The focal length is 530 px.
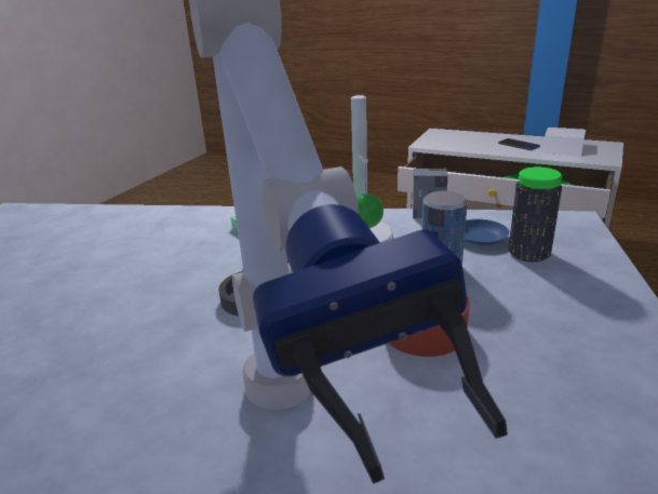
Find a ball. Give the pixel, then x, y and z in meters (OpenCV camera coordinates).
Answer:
(370, 209), at (0.064, -0.059, 0.835)

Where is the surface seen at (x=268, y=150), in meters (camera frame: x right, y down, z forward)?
(-0.051, -0.080, 0.441)

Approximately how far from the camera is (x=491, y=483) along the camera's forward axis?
0.513 meters

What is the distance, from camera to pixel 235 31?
43.5 centimetres

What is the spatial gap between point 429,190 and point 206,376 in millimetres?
558

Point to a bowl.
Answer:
(484, 231)

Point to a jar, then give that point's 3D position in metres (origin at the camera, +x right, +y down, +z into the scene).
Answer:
(535, 214), at (0.317, -0.050, 0.832)

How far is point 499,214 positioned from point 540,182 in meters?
0.235

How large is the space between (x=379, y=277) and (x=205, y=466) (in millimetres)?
353

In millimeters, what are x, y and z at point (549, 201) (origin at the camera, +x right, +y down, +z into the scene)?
(334, -69, 820)

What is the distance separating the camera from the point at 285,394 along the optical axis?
0.594 meters

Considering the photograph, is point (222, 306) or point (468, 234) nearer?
point (222, 306)

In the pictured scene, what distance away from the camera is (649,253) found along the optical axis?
2491mm

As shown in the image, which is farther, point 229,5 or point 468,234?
point 468,234

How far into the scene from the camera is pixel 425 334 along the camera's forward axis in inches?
26.12

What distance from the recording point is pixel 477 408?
23.8 centimetres

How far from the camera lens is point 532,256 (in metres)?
0.865

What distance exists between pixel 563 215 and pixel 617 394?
48.5 cm

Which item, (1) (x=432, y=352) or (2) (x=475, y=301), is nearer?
(1) (x=432, y=352)

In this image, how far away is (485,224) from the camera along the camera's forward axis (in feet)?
3.217
